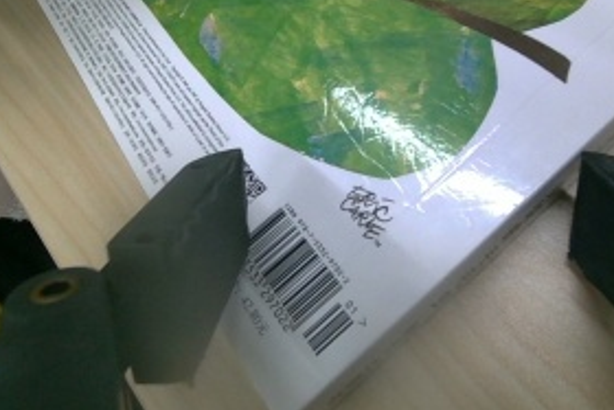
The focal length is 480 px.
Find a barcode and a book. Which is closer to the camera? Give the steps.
Barcode: at (286, 264), depth ~ 9.3 cm
Book: at (398, 36), depth ~ 11.9 cm
Depths: 9.3 < 11.9
Answer: barcode
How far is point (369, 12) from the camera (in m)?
0.13
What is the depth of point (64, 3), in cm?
18.1
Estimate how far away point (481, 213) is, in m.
0.09
